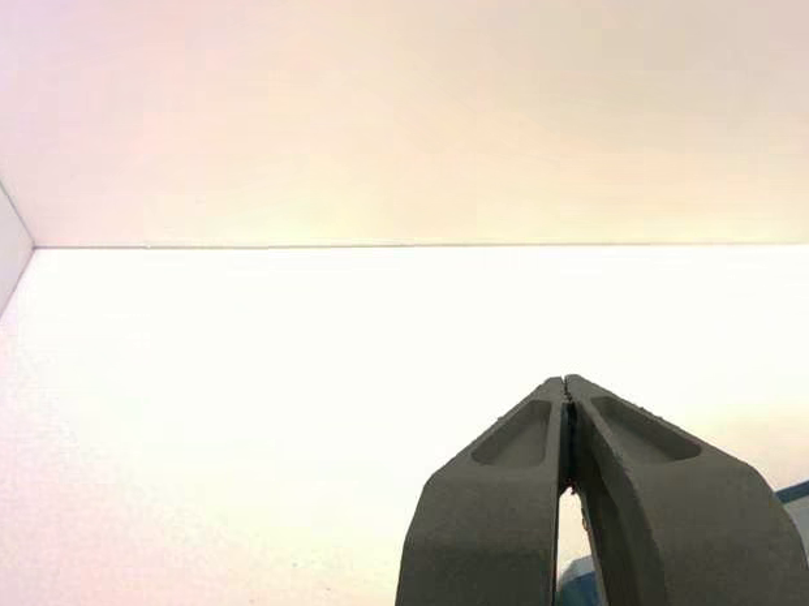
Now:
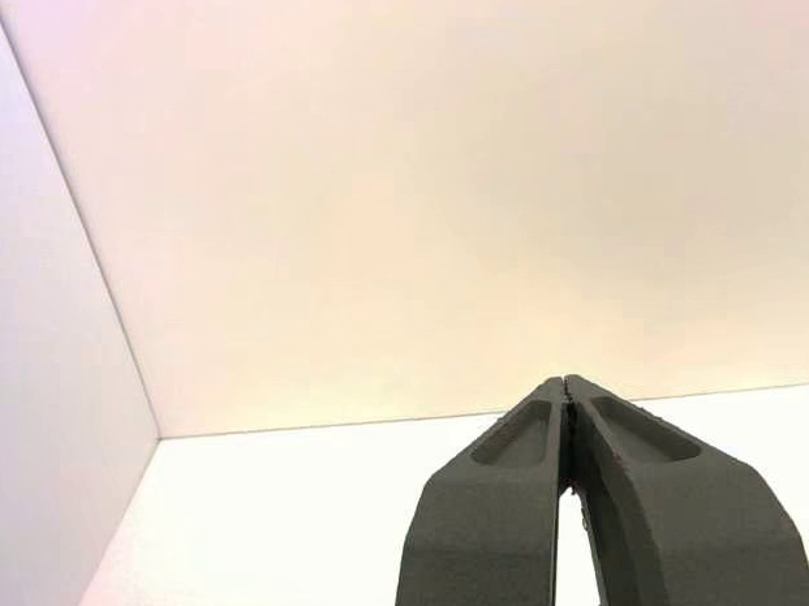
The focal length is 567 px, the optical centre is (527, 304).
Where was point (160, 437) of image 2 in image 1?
[36, 245]
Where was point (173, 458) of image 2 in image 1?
[57, 274]
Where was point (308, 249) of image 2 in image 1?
[201, 24]
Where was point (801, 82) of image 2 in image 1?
out of view
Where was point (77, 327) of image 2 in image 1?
out of view
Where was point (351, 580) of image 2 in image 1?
[266, 417]
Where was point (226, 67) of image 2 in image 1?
out of view
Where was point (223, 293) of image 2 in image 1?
[91, 74]
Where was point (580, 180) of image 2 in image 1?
out of view
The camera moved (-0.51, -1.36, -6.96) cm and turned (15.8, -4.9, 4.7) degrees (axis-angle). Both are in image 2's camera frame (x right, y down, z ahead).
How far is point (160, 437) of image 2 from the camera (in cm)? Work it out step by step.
Match in image 1: (36, 245)
Lens distortion: small
Corrected for the turn = (36, 245) rotated by (-15.8, 4.9, -4.7) degrees = (111, 438)
Parallax in x = 111 - 160 = -49 px
Pixels from centre = 111 - 527 = -416 px
Depth = (focal length * move right - pixels from centre * move ahead) / parallax = (567 * (-0.51) - (-416) * (-6.96)) / (-49) = (-289.17 - 2895.36) / (-49) = -3184.53 / (-49) = 65.0 cm
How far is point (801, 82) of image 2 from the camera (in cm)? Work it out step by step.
Match in image 1: out of view, so can't triangulate
Depth: about 55.6 cm
